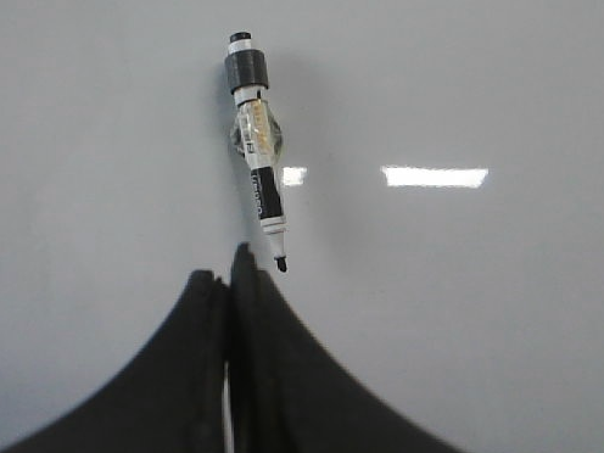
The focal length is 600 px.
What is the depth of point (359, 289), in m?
0.357
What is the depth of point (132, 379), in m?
0.078
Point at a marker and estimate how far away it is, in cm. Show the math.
Position in the image: (257, 141)
Edge pixels: (243, 31), (275, 260)
Apparent span = √((275 - 243)² + (260 - 31)²) = 231 px
Physical span ≈ 13.5 cm
Depth = focal length · physical span / apparent span = 600 · 13.5 / 231 = 35.1 cm
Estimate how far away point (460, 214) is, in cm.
35.8
